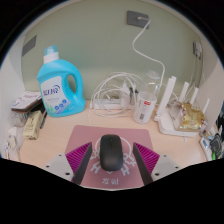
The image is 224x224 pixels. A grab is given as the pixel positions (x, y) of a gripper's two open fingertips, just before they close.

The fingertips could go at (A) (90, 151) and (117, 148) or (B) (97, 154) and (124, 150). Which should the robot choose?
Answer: B

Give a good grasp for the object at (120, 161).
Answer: [[96, 152], [125, 152]]

